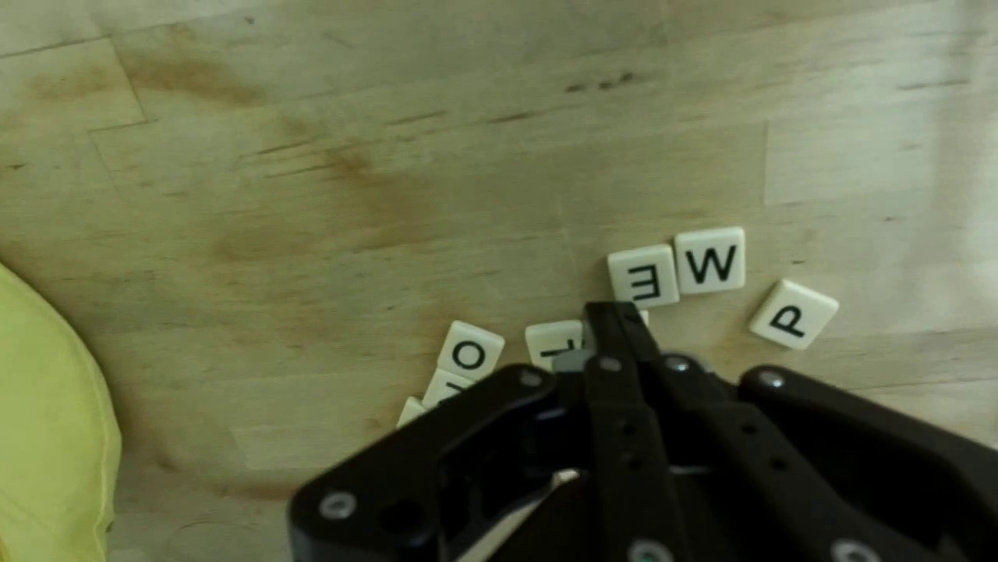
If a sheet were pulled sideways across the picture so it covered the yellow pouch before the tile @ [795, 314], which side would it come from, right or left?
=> left
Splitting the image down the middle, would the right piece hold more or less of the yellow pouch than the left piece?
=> less
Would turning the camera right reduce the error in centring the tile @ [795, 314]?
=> yes
